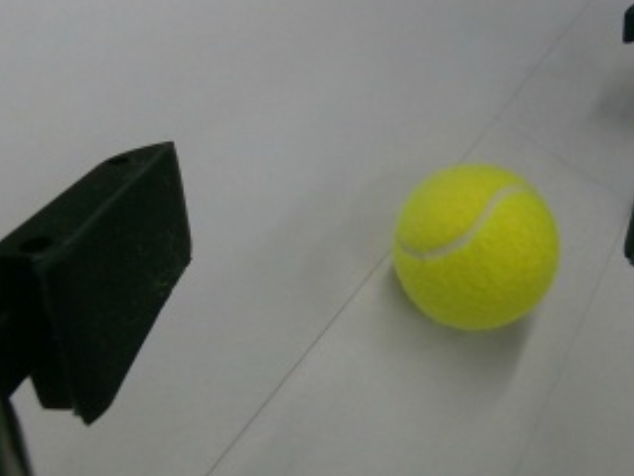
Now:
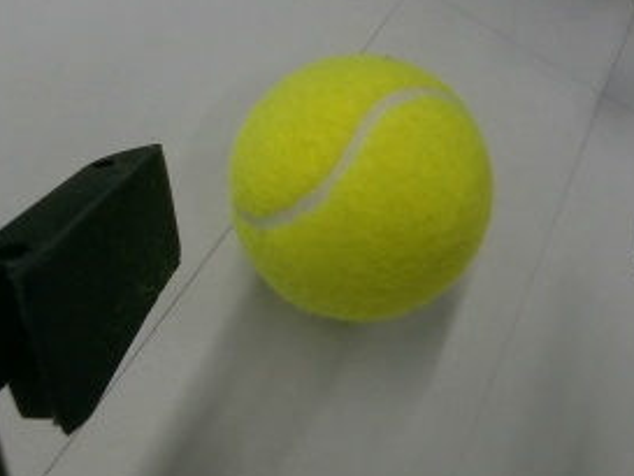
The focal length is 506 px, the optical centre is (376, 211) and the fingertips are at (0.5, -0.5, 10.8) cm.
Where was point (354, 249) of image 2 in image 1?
[481, 272]
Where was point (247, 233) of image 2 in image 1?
[409, 262]
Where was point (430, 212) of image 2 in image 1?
[526, 255]
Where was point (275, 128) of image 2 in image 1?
[436, 200]
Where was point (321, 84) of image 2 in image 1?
[465, 178]
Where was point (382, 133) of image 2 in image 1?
[501, 208]
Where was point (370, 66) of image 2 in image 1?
[492, 170]
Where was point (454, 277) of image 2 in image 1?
[534, 302]
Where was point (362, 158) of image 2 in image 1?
[490, 220]
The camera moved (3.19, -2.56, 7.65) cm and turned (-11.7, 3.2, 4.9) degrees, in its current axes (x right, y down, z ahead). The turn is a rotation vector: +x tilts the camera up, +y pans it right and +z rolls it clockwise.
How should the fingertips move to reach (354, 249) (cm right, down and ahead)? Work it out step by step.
Match in image 1: (481, 272)
Lens distortion: small
Without the rotation = (481, 272) rotated by (11.7, -3.2, -4.9) degrees = (452, 160)
Shift in x = 452 − 354 = 98 px
Pixels from centre = 452 − 376 = 76 px
Depth = (focal length × move right − pixels from centre × move ahead) ÷ shift = (506 × 3.19 − 76 × 7.65) ÷ 98 = (1614.14 − 581.4) ÷ 98 = 1032.74 ÷ 98 = 10.5 cm
Right of the camera = (x − centre x) × depth ÷ focal length = (354 − 376) × 10.5 ÷ 506 = -0.5 cm
Down from the camera = (y − centre y) × depth ÷ focal length = (249 − 211) × 10.5 ÷ 506 = 0.8 cm
From the fingertips = (right, down, depth) − fingertips = (-0.5, 0.8, 10.5) − (0.5, -0.5, 10.8) = (-1.0, 1.3, -0.3) cm
Would closing now pinch that exact spot? maybe
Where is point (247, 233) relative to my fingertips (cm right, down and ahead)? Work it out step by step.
Match in image 1: (409, 262)
Lens distortion: small
Without the rotation = (409, 262) rotated by (11.7, -3.2, -4.9) degrees = (380, 157)
Shift in x = 380 − 247 = 133 px
Pixels from centre = 380 − 376 = 4 px
Depth = (focal length × move right − pixels from centre × move ahead) ÷ shift = (506 × 3.19 − 4 × 7.65) ÷ 133 = (1614.14 − 30.6) ÷ 133 = 1583.54 ÷ 133 = 11.9 cm
Right of the camera = (x − centre x) × depth ÷ focal length = (247 − 376) × 11.9 ÷ 506 = -3.0 cm
Down from the camera = (y − centre y) × depth ÷ focal length = (233 − 211) × 11.9 ÷ 506 = 0.5 cm
From the fingertips = (right, down, depth) − fingertips = (-3.0, 0.5, 11.9) − (0.5, -0.5, 10.8) = (-3.5, 1.0, 1.1) cm
Would closing now pinch that exact spot? maybe
